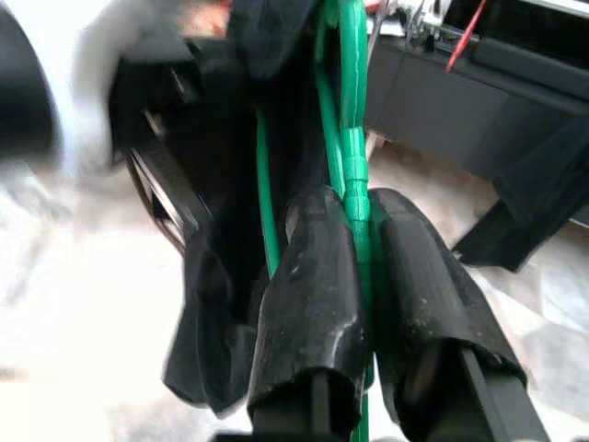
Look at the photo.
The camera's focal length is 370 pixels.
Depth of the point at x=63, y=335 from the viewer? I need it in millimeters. ~838 mm
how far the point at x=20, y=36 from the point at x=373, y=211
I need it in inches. ~3.8 in
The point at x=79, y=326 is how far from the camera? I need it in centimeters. ~85.8 cm
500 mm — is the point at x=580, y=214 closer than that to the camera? nope
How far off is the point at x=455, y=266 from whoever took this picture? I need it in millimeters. ~65 mm
